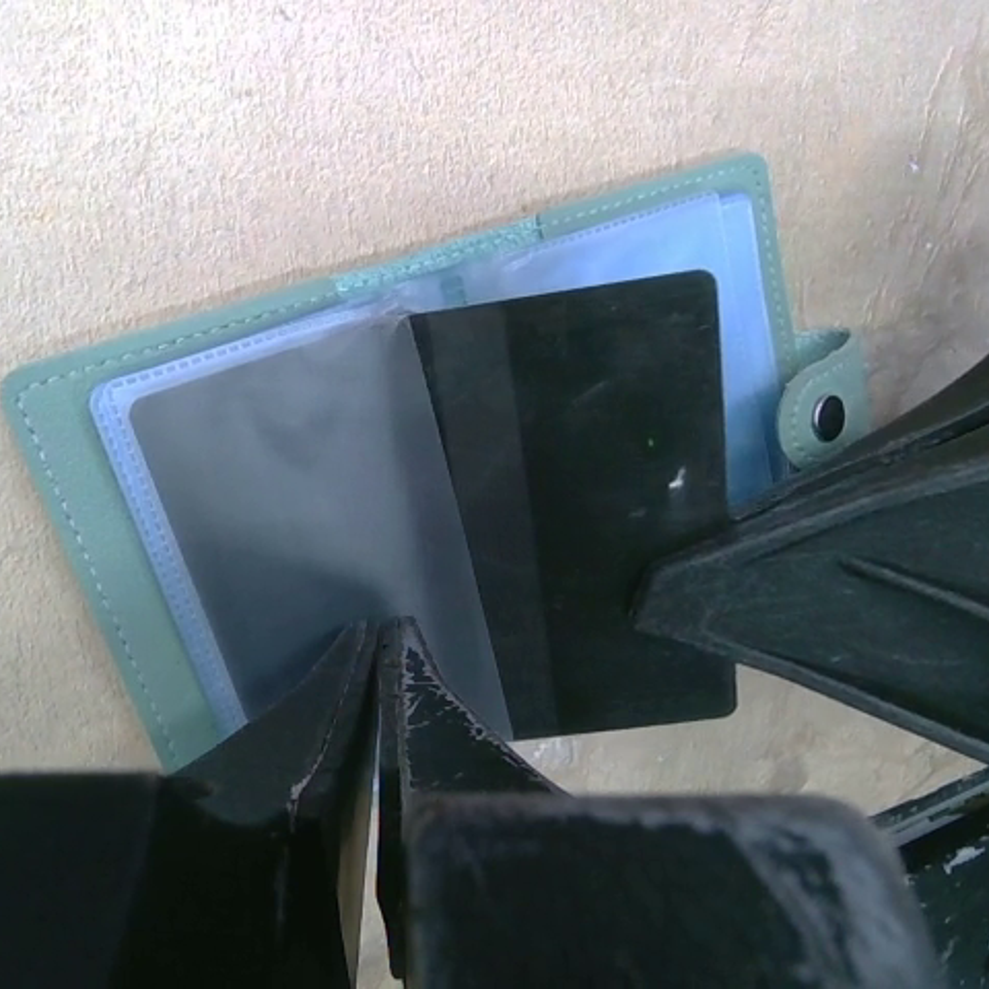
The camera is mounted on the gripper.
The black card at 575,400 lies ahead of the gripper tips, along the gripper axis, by 3 cm.
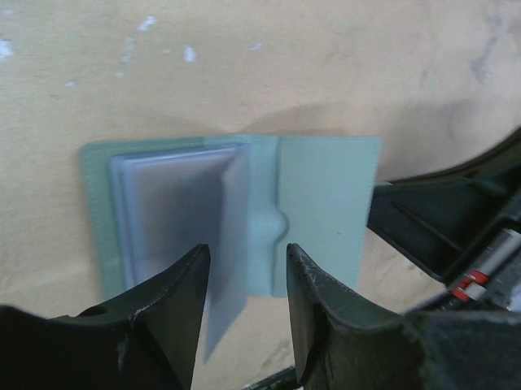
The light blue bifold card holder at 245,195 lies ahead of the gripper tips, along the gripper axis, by 4 cm.
